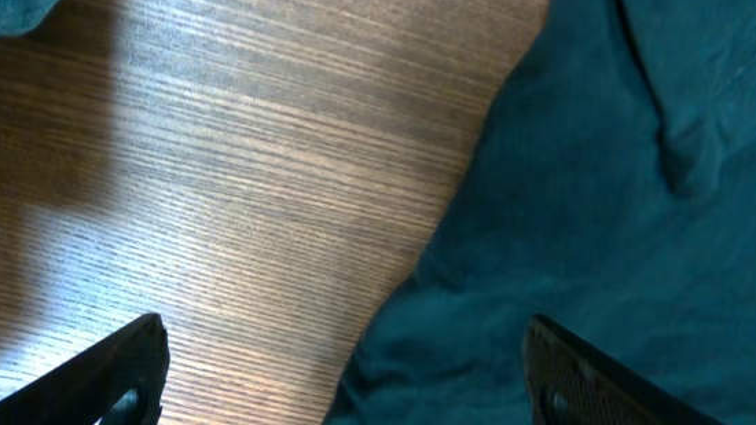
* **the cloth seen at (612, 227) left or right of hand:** right
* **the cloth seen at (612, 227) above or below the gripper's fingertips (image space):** above
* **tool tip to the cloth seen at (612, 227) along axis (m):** 0.07
